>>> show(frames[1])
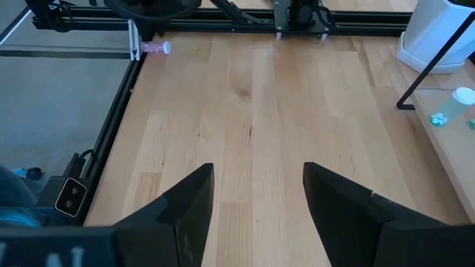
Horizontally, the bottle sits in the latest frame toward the right.
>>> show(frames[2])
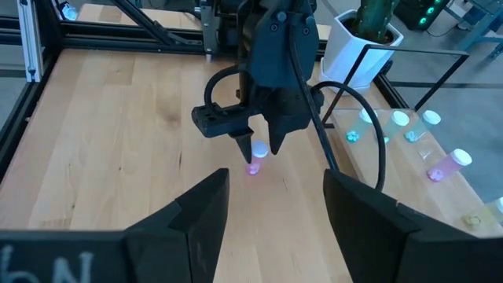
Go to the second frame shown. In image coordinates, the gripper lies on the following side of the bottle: left.
